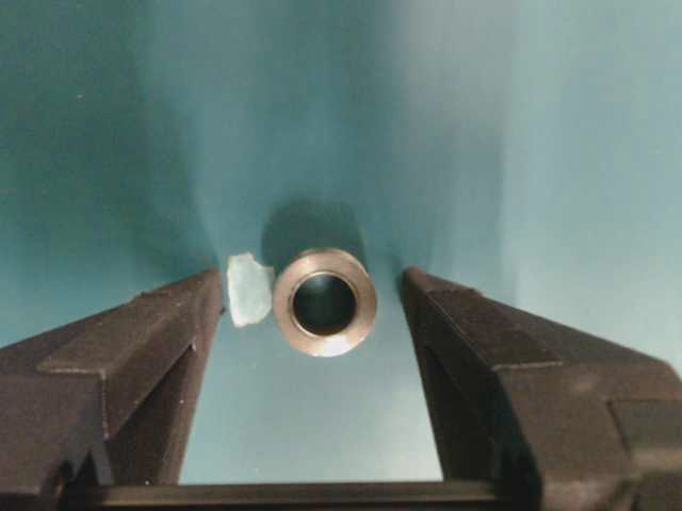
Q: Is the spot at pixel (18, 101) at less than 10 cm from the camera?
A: no
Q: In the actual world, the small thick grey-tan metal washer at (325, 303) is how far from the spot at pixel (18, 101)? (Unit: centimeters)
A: 9 cm
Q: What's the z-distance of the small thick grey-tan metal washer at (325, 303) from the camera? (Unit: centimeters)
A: 17 cm from the camera.
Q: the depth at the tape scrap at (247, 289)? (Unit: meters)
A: Roughly 0.17 m from the viewpoint.
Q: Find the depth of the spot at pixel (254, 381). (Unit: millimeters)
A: Roughly 174 mm from the viewpoint.
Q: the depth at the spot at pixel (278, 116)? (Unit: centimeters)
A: About 16 cm.
